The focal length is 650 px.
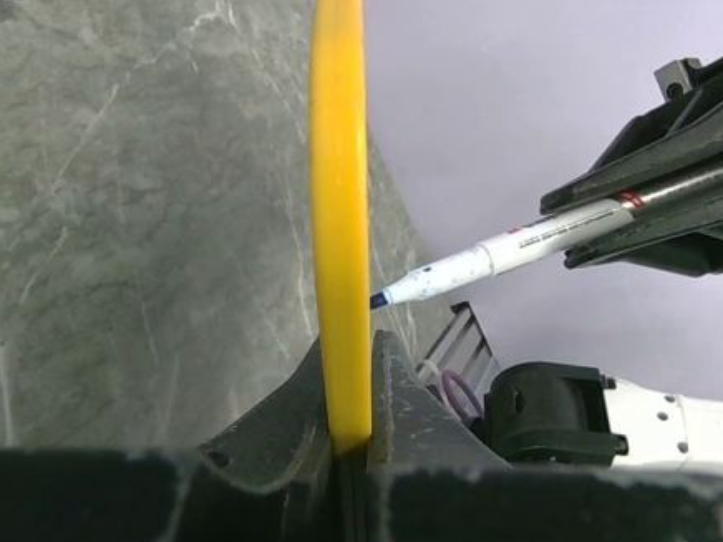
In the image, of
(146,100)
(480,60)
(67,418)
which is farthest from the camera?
(480,60)

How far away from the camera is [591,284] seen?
2.273 ft

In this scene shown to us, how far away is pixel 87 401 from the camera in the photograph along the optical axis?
0.28 metres

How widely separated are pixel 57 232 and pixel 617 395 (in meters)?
0.34

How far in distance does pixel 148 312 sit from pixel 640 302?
538 millimetres

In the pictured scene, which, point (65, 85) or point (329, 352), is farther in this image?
point (65, 85)

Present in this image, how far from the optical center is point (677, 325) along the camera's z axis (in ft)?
2.21

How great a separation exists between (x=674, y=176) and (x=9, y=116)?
275 millimetres

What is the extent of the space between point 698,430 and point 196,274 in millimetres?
320

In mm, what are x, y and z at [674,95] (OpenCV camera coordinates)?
(110, -62, 222)

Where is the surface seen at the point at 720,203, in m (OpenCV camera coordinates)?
(0.093, -0.018, 0.162)

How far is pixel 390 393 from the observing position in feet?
0.33

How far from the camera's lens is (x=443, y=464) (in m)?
0.07

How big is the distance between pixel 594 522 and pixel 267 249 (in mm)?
411

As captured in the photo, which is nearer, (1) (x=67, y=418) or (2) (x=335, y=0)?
(2) (x=335, y=0)

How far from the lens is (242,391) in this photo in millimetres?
364

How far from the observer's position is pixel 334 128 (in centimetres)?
6.5

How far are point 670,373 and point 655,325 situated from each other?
0.06 metres

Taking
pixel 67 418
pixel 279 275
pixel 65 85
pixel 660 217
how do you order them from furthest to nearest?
pixel 279 275 > pixel 65 85 > pixel 67 418 > pixel 660 217

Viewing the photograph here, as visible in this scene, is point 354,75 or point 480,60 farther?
point 480,60

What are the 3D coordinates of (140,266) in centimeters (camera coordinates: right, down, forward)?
(-11.1, -0.3, 33.2)

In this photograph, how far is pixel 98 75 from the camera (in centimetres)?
35.5

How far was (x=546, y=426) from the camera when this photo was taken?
39.2cm
